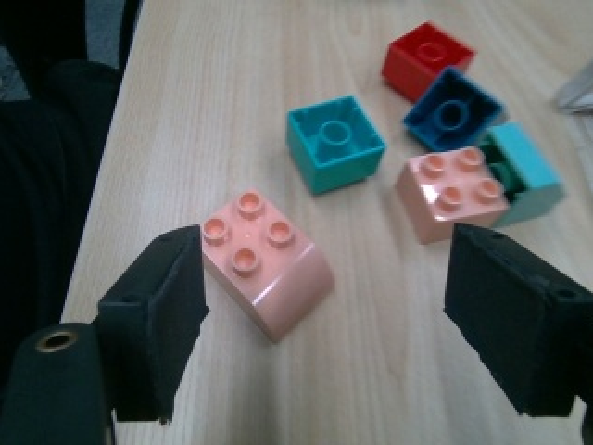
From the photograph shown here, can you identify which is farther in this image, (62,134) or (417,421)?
(62,134)

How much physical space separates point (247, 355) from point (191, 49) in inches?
6.54

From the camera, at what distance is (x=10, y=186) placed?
0.19 metres

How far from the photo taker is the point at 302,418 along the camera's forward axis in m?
0.14

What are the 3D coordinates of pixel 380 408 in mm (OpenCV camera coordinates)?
(29, 64, 138)

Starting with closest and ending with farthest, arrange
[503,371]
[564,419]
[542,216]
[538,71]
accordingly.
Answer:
[503,371] → [564,419] → [542,216] → [538,71]

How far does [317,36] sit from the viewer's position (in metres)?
0.23

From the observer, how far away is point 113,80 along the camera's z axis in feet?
0.93

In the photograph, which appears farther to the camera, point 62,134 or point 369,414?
point 62,134

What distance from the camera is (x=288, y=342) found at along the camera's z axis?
0.15m

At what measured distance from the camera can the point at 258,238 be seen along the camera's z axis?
14.4cm

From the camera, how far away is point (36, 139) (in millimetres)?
236

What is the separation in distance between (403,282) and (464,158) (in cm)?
5.6

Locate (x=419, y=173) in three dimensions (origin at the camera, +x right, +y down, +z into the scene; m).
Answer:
(0.050, -0.020, 0.164)

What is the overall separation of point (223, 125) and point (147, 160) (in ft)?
0.13

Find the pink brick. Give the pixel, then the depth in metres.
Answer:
(265, 266), 0.140 metres

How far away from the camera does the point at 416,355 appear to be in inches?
5.80

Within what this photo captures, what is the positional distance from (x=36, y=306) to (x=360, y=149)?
15.5 centimetres
